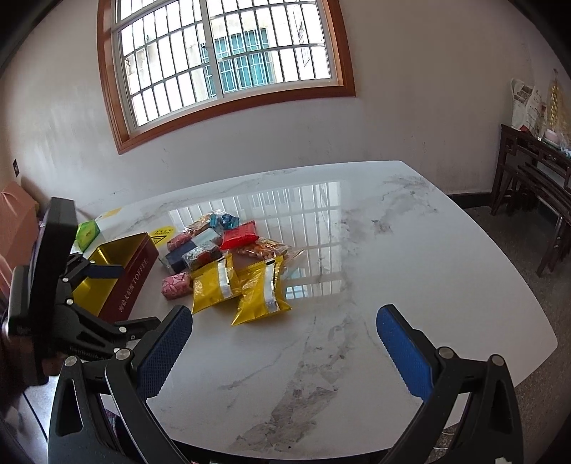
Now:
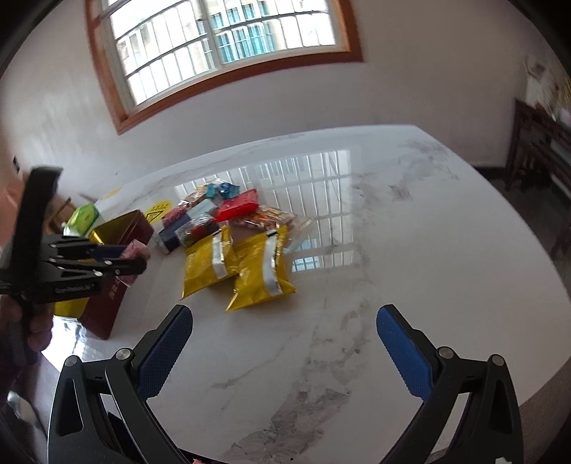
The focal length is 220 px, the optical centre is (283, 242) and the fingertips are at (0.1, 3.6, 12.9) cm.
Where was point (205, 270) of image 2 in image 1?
[212, 291]
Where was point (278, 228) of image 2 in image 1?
[275, 258]
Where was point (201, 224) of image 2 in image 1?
[206, 251]
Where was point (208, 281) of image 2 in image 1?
[215, 299]
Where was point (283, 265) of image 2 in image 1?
[280, 288]
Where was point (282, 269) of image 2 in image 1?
[279, 291]
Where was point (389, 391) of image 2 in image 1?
[369, 386]
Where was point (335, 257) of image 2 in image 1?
[323, 286]
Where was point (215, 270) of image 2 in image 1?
[222, 290]
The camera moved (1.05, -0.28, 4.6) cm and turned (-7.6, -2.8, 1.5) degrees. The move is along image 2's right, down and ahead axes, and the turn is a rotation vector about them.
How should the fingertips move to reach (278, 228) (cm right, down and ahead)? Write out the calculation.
Match in image 1: (275, 258)
Lens distortion: small
Without the rotation = (275, 258) rotated by (7.6, 2.8, -1.5) degrees = (286, 229)
Parallax in x = 286 - 278 = 8 px, too small to triangulate
Estimated depth ≈ 25.4 cm
Right of the camera = (x - centre x) * depth / focal length = (278 - 283) * 25.4 / 220 = -0.6 cm
Down from the camera = (y - centre y) * depth / focal length = (228 - 242) * 25.4 / 220 = -1.6 cm
Offset = (right, down, depth) - fingertips = (-0.6, -1.6, 25.4) - (0.1, 3.6, 12.9) = (-0.7, -5.2, 12.5) cm
Would closing now pinch that exact spot? no
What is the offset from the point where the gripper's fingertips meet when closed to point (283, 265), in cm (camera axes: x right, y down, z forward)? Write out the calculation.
Match in image 1: (280, 288)
Lens distortion: small
Without the rotation = (280, 288) rotated by (7.6, 2.8, -1.5) degrees = (292, 258)
Parallax in x = 292 - 283 = 9 px, too small to triangulate
Estimated depth ≈ 21.2 cm
Right of the camera = (x - centre x) * depth / focal length = (283 - 283) * 21.2 / 220 = 0.0 cm
Down from the camera = (y - centre y) * depth / focal length = (265 - 242) * 21.2 / 220 = 2.2 cm
Offset = (right, down, depth) - fingertips = (0.0, 2.2, 21.2) - (0.1, 3.6, 12.9) = (-0.1, -1.4, 8.3) cm
Would closing now pinch that exact spot? no
